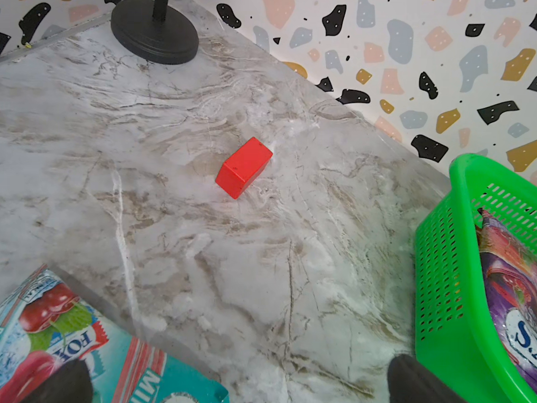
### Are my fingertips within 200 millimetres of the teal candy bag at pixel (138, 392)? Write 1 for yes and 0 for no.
1

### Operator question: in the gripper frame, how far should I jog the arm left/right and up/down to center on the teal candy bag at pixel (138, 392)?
left by 57 millimetres and down by 82 millimetres

